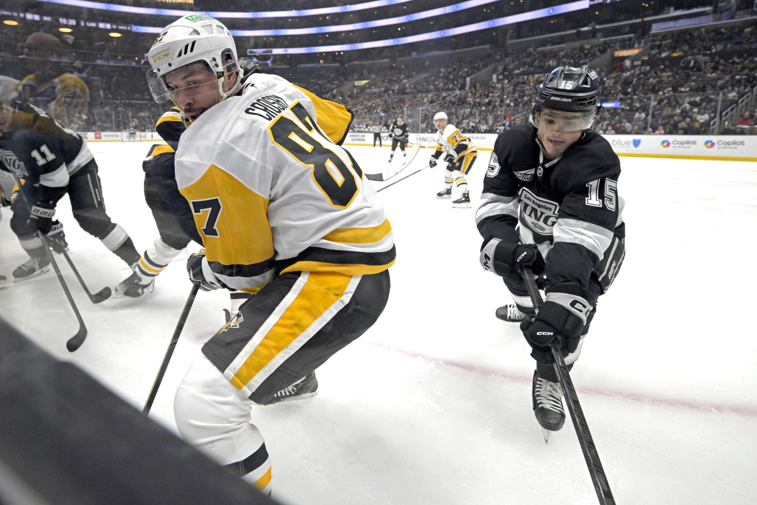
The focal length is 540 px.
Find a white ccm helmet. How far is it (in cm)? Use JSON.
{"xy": [191, 51], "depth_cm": 153.0}
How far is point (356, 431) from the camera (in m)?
1.903
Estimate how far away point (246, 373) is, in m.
1.390
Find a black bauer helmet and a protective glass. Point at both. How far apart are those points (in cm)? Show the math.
Black bauer helmet: pixel (567, 99), depth: about 191.5 cm
Protective glass: pixel (562, 120), depth: about 194.7 cm
Offset across the image: about 6.8 cm
Depth offset = 194.7 - 191.5 = 3.2 cm
Straight-line distance = sqrt(offset across the image^2 + depth offset^2) = sqrt(6.8^2 + 3.2^2) = 7.5 cm
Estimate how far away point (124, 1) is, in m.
2.150
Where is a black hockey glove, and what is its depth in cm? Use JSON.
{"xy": [558, 321], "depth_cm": 173.8}
